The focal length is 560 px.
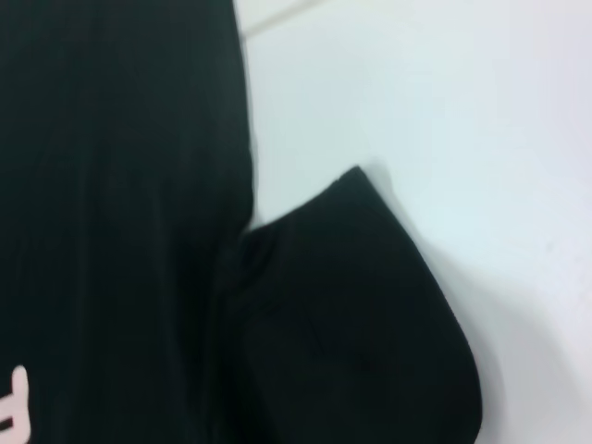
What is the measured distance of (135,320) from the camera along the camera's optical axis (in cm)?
31.7

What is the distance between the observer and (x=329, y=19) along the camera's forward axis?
32.0cm

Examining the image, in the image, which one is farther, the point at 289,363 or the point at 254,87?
the point at 254,87

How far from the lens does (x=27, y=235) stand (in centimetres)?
38.5

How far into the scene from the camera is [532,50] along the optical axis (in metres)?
0.261

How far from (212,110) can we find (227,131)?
20 mm

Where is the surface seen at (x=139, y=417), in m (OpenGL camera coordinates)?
(-0.085, -0.102, -0.297)

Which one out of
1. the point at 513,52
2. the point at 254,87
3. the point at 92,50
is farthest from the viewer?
the point at 92,50

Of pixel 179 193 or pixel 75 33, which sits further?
pixel 75 33

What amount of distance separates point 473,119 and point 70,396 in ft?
0.872

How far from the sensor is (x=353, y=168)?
0.935ft

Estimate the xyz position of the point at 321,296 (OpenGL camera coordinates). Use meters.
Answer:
(0.010, -0.035, -0.274)

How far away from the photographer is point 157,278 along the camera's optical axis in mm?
319

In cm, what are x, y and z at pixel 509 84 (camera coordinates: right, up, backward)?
(9.6, 6.4, -26.0)

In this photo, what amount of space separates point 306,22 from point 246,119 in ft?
0.217

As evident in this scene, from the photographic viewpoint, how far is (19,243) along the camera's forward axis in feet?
1.267

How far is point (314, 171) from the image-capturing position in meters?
0.295

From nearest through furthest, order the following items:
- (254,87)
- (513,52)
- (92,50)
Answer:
(513,52), (254,87), (92,50)

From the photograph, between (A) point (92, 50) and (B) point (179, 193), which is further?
(A) point (92, 50)

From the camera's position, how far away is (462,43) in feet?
0.911

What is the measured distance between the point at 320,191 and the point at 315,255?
3.4cm

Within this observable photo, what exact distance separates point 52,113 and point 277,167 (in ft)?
0.684

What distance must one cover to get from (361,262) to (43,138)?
0.884 ft
